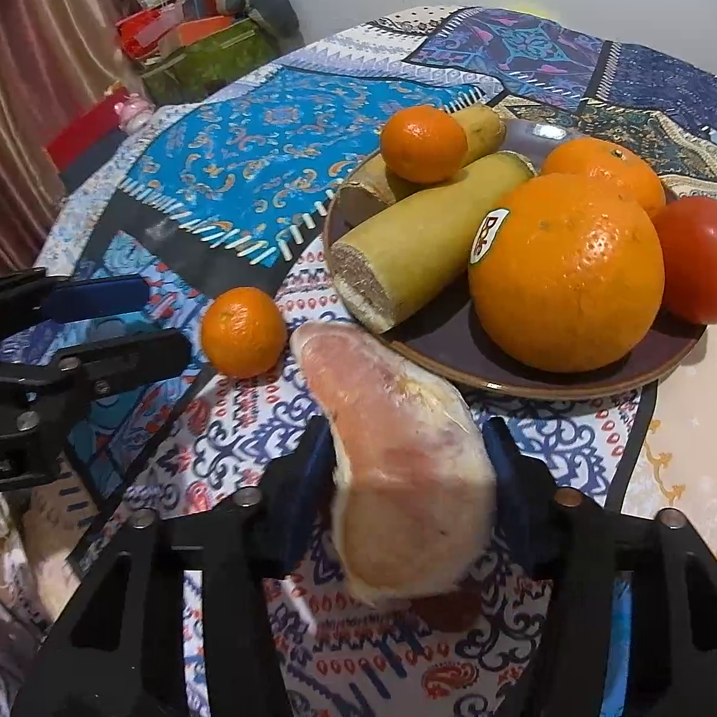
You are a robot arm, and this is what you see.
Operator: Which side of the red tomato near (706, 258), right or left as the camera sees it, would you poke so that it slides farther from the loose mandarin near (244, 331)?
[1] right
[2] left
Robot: 2
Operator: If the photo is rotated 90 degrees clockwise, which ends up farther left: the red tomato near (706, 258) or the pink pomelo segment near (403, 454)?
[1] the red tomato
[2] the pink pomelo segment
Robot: 2
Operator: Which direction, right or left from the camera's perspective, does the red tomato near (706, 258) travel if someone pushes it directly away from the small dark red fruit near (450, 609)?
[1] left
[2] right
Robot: 2
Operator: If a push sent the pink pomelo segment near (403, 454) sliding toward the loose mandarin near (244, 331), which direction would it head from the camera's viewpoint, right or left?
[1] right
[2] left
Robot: 2
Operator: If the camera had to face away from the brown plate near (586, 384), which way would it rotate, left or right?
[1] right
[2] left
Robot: 2
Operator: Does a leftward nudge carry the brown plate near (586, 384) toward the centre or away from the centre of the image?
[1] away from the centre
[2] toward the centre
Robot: 2
